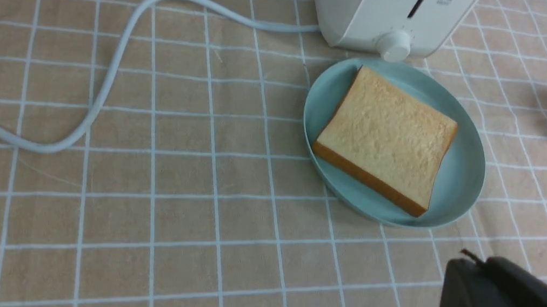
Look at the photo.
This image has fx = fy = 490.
[INFO] plate in view: YES
[INFO] camera-to-point column 37, row 84 distance (centimeters): 39
[INFO] camera range to point column 214, row 260 (centimeters): 36
